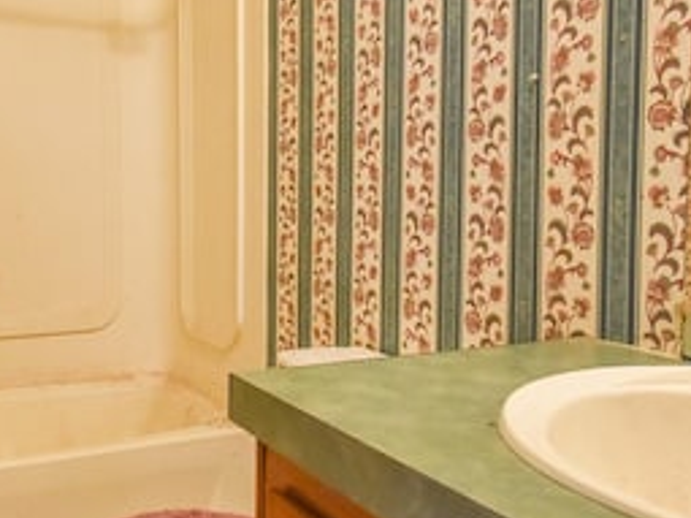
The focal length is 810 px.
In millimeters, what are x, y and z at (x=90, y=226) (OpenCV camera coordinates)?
(-821, -105, 2489)

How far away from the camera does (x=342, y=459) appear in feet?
2.25

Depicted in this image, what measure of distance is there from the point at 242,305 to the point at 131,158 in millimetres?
756

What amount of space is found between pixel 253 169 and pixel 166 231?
70 cm

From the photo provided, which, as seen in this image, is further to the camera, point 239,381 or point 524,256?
point 524,256

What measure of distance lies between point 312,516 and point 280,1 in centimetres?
139

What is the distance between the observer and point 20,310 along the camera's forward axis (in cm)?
239

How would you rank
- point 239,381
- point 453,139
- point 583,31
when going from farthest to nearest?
point 453,139, point 583,31, point 239,381

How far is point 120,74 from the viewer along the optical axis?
8.22 feet

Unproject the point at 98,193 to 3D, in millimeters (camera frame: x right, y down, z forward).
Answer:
(-796, -209, 2494)

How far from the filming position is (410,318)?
1494mm

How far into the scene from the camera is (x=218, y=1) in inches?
86.0

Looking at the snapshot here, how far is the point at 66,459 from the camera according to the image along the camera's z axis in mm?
1752

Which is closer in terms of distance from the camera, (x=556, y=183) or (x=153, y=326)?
(x=556, y=183)

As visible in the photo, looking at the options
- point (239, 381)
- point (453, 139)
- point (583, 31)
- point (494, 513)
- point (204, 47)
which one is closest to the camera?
point (494, 513)

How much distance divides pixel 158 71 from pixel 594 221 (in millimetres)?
1790

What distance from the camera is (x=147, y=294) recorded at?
102 inches

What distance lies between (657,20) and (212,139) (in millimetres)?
1417

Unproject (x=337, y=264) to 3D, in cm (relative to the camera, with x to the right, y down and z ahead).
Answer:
(-3, 1, 169)

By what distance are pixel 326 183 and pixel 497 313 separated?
22.0 inches

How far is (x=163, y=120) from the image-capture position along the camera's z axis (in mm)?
2572

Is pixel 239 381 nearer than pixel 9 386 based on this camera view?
Yes

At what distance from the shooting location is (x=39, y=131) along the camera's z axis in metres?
2.38
